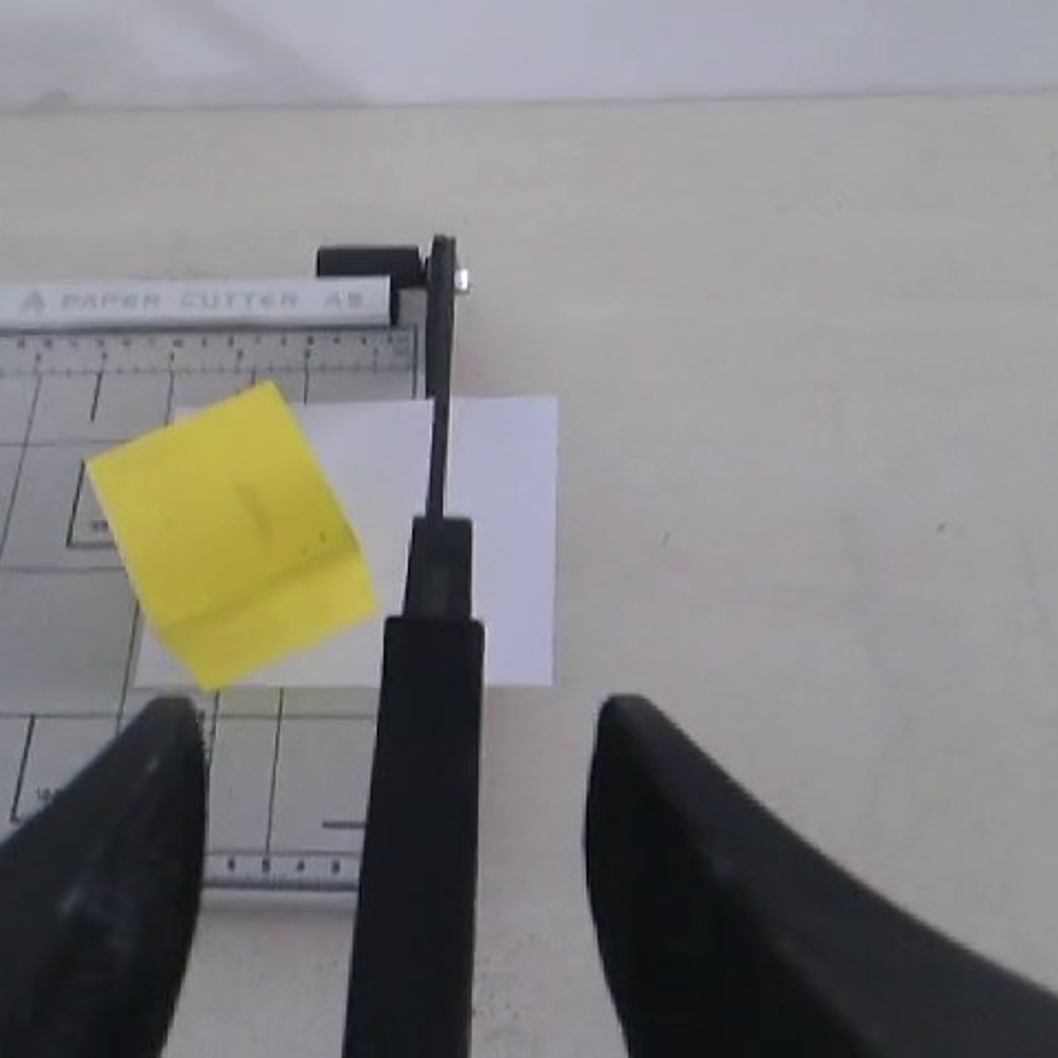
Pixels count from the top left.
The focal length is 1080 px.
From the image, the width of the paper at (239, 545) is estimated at 0.060 m.
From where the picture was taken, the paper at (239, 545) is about 0.297 m away.
